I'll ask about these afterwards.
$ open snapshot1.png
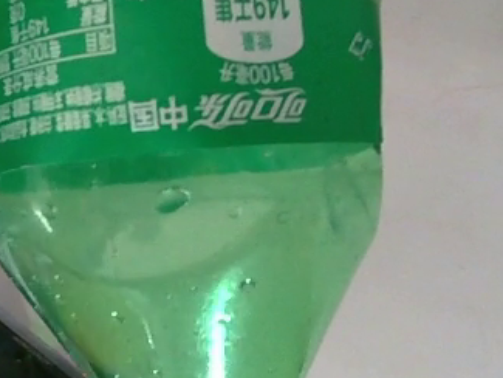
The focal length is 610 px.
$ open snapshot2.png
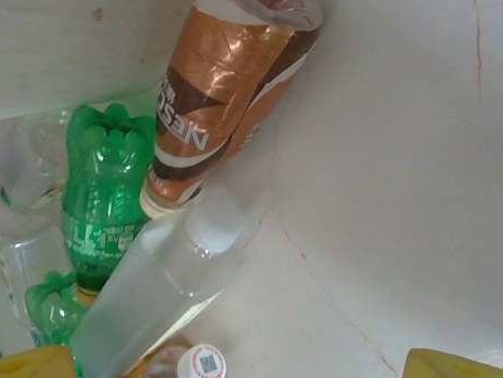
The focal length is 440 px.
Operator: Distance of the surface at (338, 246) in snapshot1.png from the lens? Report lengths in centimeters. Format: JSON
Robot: {"estimate_cm": 8.2}
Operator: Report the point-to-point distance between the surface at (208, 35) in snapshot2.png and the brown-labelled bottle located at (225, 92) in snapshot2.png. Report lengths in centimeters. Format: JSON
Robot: {"estimate_cm": 2.4}
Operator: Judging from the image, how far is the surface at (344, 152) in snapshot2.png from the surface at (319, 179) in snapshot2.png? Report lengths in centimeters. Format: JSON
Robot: {"estimate_cm": 2.1}
